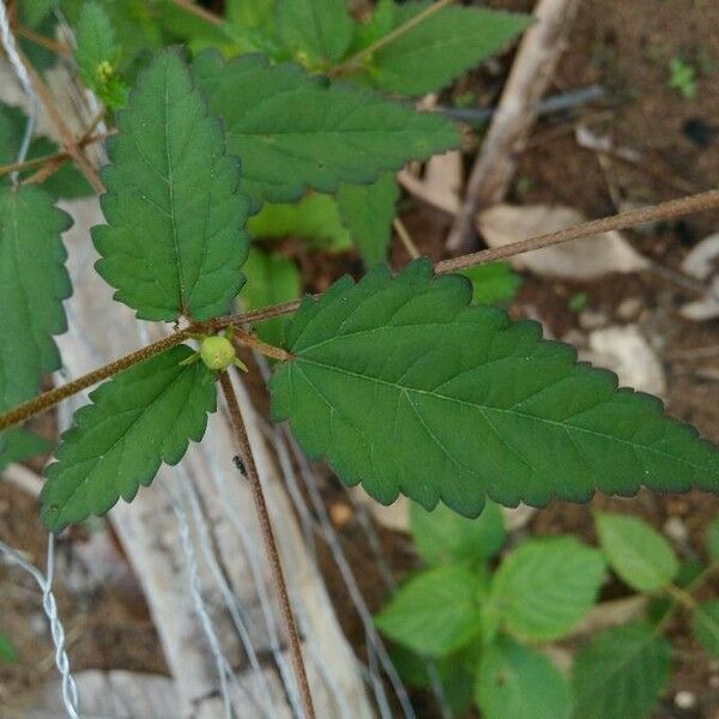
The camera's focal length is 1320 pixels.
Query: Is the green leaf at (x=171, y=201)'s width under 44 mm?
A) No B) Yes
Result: B
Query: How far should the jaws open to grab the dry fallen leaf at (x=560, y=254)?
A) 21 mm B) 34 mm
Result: A
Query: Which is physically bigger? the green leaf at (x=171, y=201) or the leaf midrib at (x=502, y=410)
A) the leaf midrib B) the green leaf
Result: A
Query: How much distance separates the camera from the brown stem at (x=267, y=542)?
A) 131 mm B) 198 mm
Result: B
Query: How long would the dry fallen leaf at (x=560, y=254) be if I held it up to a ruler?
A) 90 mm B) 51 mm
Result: B
